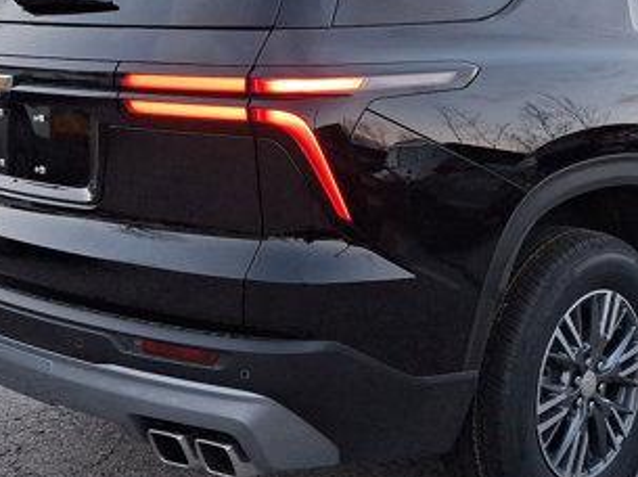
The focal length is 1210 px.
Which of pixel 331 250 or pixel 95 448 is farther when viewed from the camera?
pixel 95 448

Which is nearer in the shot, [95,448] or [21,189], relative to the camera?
[21,189]

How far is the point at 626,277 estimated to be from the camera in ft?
10.8

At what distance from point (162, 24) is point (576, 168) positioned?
1102 mm

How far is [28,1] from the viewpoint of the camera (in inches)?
126

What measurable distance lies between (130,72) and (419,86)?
2.14ft

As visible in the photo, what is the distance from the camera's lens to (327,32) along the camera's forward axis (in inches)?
105

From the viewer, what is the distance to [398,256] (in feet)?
8.91

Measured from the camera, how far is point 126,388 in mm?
2830

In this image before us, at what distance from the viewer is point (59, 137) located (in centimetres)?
299

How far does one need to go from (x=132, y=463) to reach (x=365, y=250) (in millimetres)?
1500

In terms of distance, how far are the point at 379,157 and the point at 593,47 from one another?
885mm

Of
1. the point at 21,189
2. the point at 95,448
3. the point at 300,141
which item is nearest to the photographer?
the point at 300,141

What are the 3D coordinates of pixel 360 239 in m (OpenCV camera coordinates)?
(0.09, 0.00, 2.67)

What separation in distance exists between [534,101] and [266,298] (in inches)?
33.9

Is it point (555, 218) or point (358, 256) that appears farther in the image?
point (555, 218)

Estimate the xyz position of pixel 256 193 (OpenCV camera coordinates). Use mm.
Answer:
(-135, -99, 2663)

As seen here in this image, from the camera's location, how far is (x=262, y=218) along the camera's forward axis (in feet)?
8.78

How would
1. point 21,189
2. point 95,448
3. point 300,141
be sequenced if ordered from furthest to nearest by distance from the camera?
point 95,448 > point 21,189 > point 300,141

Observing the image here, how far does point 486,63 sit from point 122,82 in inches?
33.8

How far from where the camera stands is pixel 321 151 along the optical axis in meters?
2.61

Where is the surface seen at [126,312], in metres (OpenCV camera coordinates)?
(-0.44, 0.17, 2.88)

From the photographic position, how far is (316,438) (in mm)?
2770
